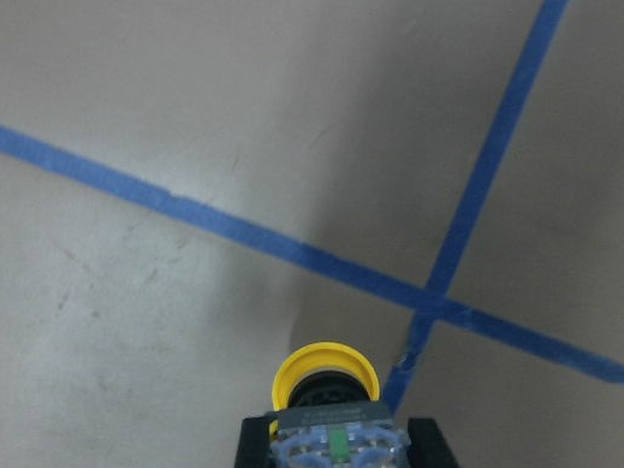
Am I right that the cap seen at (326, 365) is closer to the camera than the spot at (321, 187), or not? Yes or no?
Yes.
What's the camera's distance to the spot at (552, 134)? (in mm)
258mm.
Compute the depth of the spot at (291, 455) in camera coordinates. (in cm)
14.2cm.
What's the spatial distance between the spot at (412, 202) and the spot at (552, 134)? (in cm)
6.9cm.
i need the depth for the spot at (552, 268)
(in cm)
25.8cm.
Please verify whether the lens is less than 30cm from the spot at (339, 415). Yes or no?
Yes.
